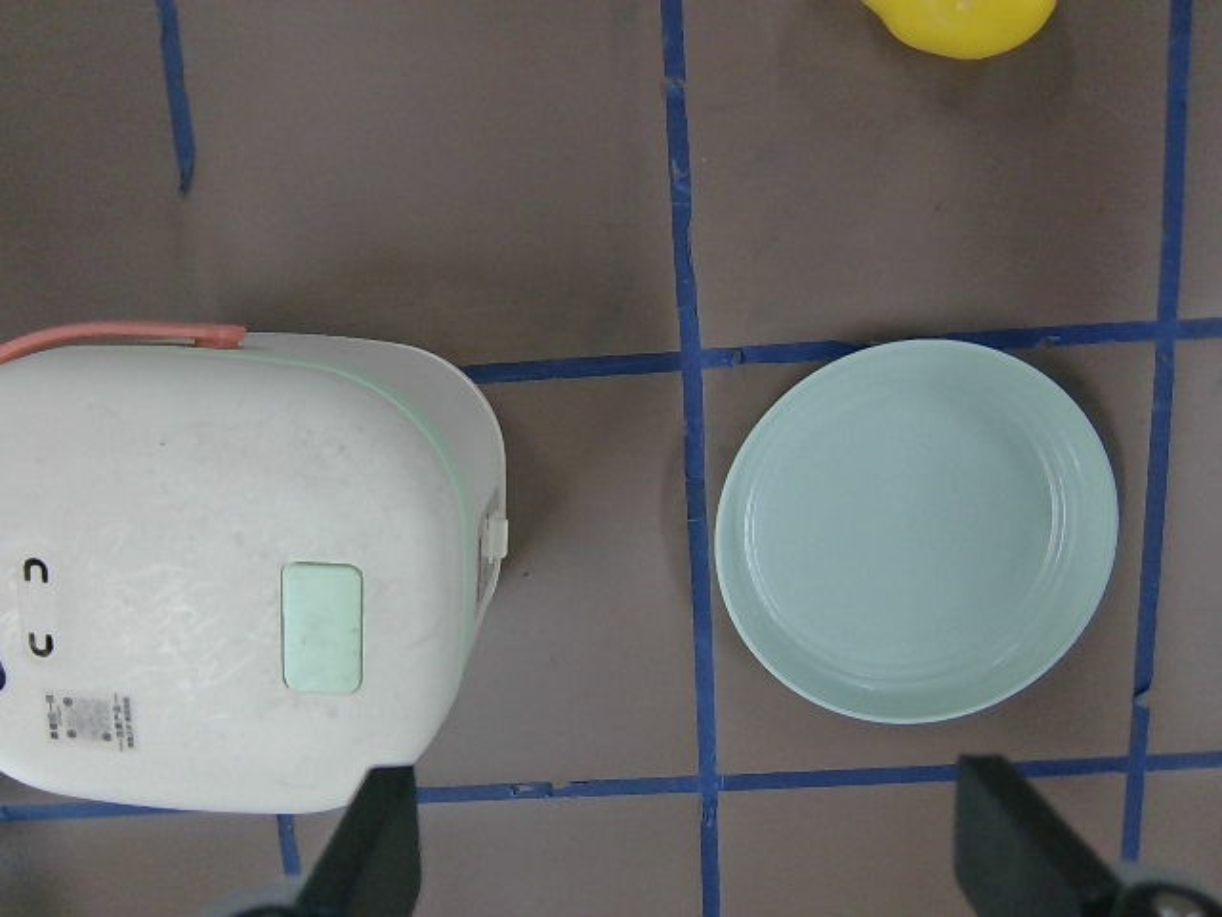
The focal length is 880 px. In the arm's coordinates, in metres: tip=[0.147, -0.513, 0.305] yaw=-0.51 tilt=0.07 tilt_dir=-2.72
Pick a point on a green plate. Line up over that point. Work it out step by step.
Green plate: at (919, 514)
Where the gripper would land: (663, 482)
Gap right in the image ≈ 0.131 m
Gap up in the image ≈ -0.016 m
Image right, in the arm's axes = (cos(yaw), sin(yaw)) = (cos(-0.51), sin(-0.51)) = (0.873, -0.488)
Image up, in the arm's axes = (-sin(yaw), cos(yaw)) = (0.488, 0.873)
Move = gap right · image right + gap up · image up = 0.131 · (0.873, -0.488) + (-0.016) · (0.488, 0.873) = (0.107, -0.078) m
New position = tip + move = (0.147, -0.513) + (0.107, -0.078) = (0.254, -0.591) m
Distance to move = √(0.107² + (-0.078)²) = 0.132 m
Lined up to begin with (within 0.02 m)? 0.132 ≥ 0.02, so no
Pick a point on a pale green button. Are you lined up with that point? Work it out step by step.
Pale green button: at (319, 593)
Where the gripper would land: (663, 482)
Gap right in the image ≈ -0.114 m
Gap up in the image ≈ -0.002 m
Image right, in the arm's axes = (cos(yaw), sin(yaw)) = (cos(-0.51), sin(-0.51)) = (0.873, -0.488)
Image up, in the arm's axes = (-sin(yaw), cos(yaw)) = (0.488, 0.873)
Move = gap right · image right + gap up · image up = -0.114 · (0.873, -0.488) + (-0.002) · (0.488, 0.873) = (-0.100, 0.054) m
New position = tip + move = (0.147, -0.513) + (-0.100, 0.054) = (0.047, -0.459) m
Distance to move = √((-0.100)² + 0.054²) = 0.114 m
Lined up (within 0.02 m)? 0.114 ≥ 0.02, so no
